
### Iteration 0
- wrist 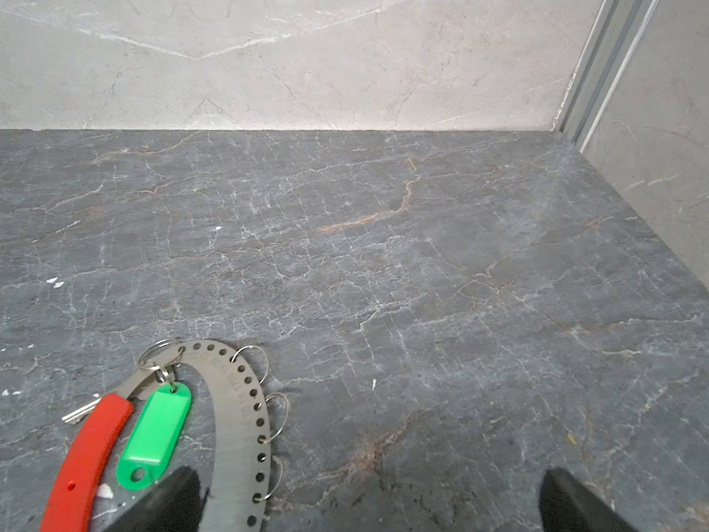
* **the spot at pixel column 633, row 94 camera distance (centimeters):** 38.2
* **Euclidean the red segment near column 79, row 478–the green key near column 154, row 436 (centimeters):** 3.2
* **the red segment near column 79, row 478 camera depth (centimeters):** 16.2

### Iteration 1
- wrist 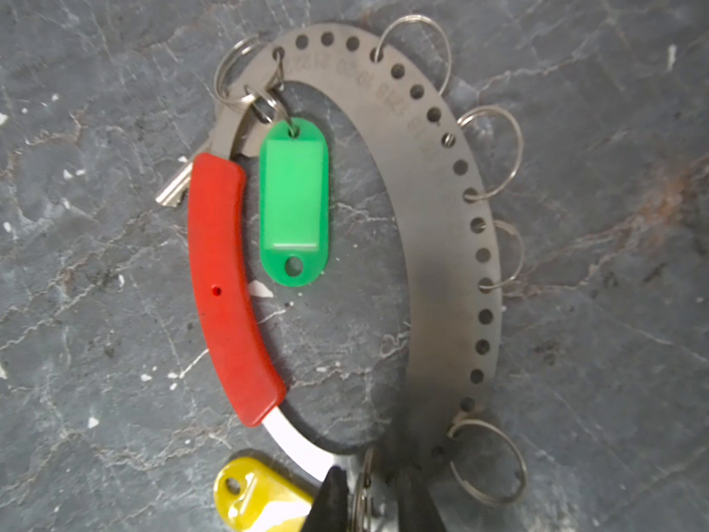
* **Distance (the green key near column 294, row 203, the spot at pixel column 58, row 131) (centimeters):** 9.8
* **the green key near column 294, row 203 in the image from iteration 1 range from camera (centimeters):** 11.3
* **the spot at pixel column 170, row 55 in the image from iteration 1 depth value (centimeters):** 12.9
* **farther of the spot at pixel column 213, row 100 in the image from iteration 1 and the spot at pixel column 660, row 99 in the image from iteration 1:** spot at pixel column 213, row 100 in the image from iteration 1
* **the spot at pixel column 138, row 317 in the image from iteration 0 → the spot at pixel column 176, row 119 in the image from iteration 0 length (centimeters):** 27.2
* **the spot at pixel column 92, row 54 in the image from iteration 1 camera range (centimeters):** 13.6
